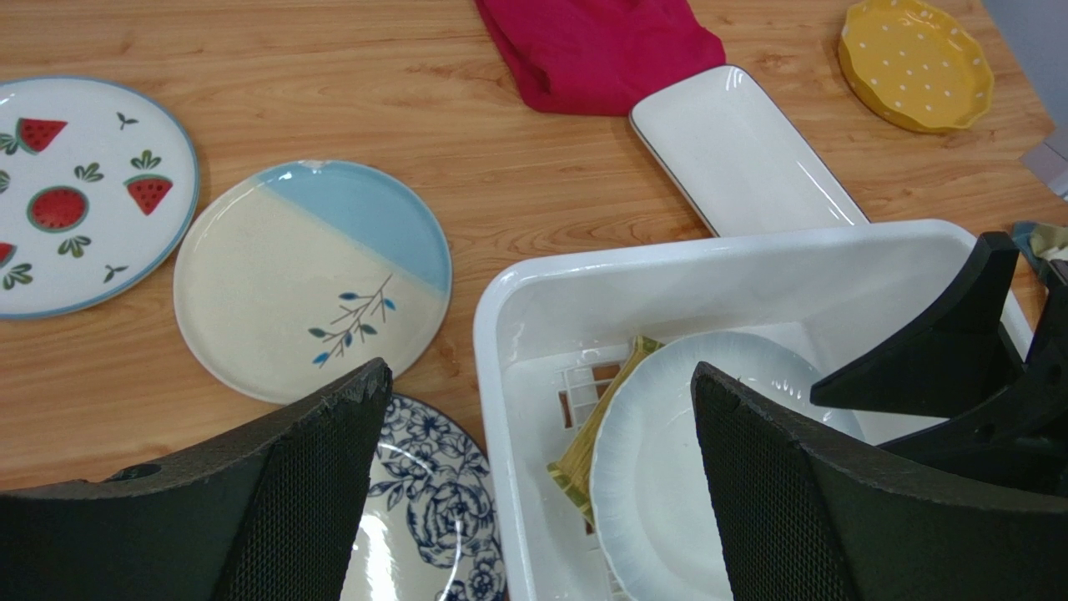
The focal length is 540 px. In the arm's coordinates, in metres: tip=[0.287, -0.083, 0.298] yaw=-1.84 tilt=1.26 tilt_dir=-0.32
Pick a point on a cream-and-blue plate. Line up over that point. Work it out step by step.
Cream-and-blue plate: pixel (313, 270)
Spot straight below the gripper: (499, 436)
Error right in the picture ≈ -0.142 m
Error up in the picture ≈ 0.147 m
Picture right, in the arm's axes = (cos(yaw), sin(yaw)) = (cos(-1.84), sin(-1.84)) = (-0.266, -0.964)
Picture up, in the arm's axes = (-sin(yaw), cos(yaw)) = (0.964, -0.266)
Move = error right × picture right + error up × picture up = -0.142 × (-0.266, -0.964) + 0.147 × (0.964, -0.266) = (0.179, 0.098) m
Goal = tip + move = (0.287, -0.083) + (0.179, 0.098) = (0.466, 0.015) m
Distance to move = √(0.179² + 0.098²) = 0.204 m
Already lined up (within 0.02 m)? 0.204 ≥ 0.02, so no
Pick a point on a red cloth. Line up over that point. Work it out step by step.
Red cloth: pixel (595, 53)
Spot straight below the gripper: (499, 436)
Error right in the picture ≈ 0.085 m
Error up in the picture ≈ 0.373 m
Picture right, in the arm's axes = (cos(yaw), sin(yaw)) = (cos(-1.84), sin(-1.84)) = (-0.266, -0.964)
Picture up, in the arm's axes = (-sin(yaw), cos(yaw)) = (0.964, -0.266)
Move = error right × picture right + error up × picture up = 0.085 × (-0.266, -0.964) + 0.373 × (0.964, -0.266) = (0.337, -0.181) m
Goal = tip + move = (0.287, -0.083) + (0.337, -0.181) = (0.624, -0.264) m
Distance to move = √(0.337² + (-0.181)²) = 0.383 m
Already lined up (within 0.02 m)? 0.383 ≥ 0.02, so no
